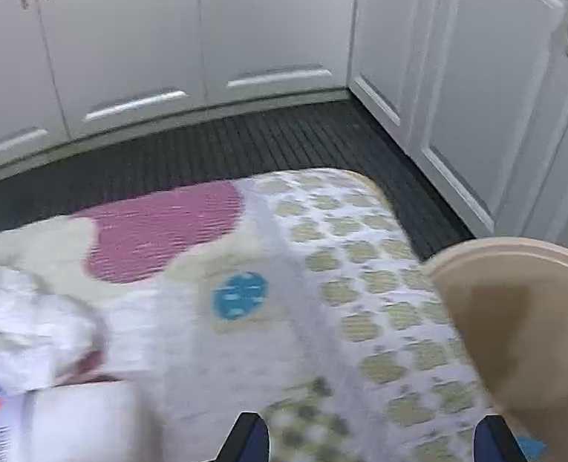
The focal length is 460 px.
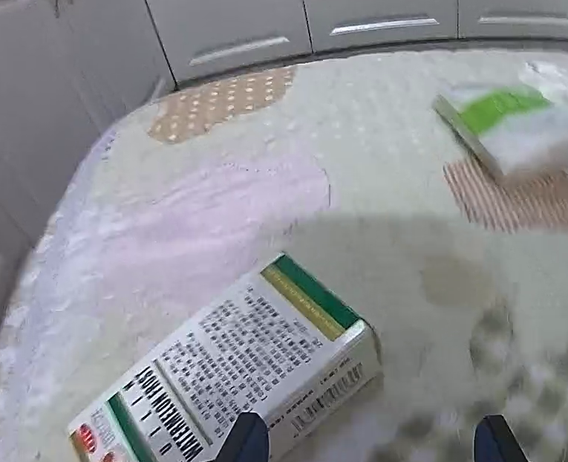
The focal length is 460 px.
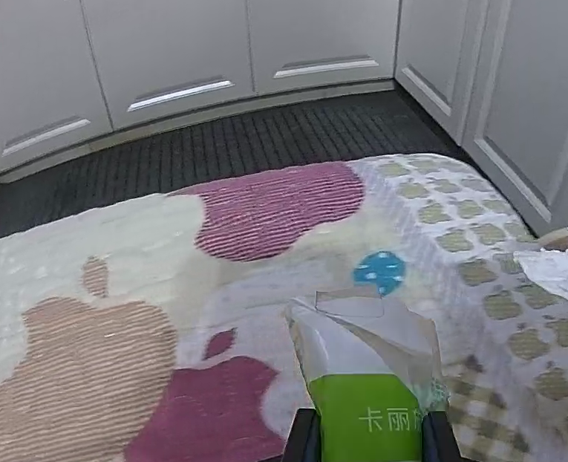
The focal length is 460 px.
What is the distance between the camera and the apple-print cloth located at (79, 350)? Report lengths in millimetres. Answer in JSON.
{"value_mm": 231}
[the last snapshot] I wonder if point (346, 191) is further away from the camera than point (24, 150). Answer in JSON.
{"value": false}
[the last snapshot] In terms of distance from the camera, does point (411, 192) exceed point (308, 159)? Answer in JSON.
{"value": false}
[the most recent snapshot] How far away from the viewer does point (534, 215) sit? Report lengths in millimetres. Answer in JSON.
{"value_mm": 885}
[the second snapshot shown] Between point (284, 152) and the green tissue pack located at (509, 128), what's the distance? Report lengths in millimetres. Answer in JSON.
{"value_mm": 118}
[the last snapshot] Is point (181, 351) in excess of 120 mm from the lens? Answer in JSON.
{"value": true}
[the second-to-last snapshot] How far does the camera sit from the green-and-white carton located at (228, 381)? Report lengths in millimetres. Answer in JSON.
{"value_mm": 134}
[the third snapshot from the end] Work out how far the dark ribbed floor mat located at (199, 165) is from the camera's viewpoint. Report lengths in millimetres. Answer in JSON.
{"value_mm": 1273}
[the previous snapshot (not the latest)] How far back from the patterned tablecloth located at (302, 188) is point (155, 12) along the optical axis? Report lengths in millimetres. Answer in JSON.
{"value_mm": 1052}
